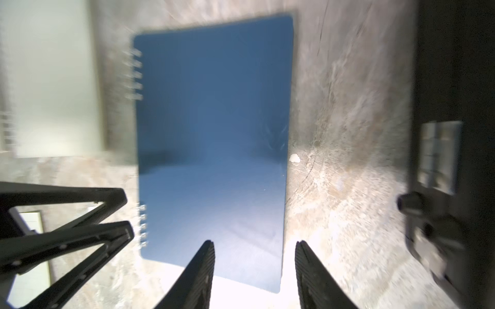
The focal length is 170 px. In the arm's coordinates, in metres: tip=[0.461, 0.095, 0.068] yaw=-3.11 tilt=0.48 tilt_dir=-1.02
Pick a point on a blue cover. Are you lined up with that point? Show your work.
Blue cover: at (212, 111)
Going straight down, the gripper lands at: (269, 209)
Gap right in the picture: about -0.053 m
Gap up in the picture: about 0.083 m
Picture right, in the arm's axes = (cos(yaw), sin(yaw)) = (cos(-3.11), sin(-3.11)) = (-1.000, -0.032)
Picture up, in the arm's axes = (-sin(yaw), cos(yaw)) = (0.032, -1.000)
Move = gap right * picture right + gap up * picture up = -0.053 * (-1.000, -0.032) + 0.083 * (0.032, -1.000) = (0.056, -0.081) m
New position = tip + move = (0.461, 0.095) + (0.056, -0.081) = (0.517, 0.014) m
Length of the move = sqrt(0.056^2 + (-0.081)^2) = 0.098 m
Lined up (within 0.02 m)? 0.098 >= 0.02, so no
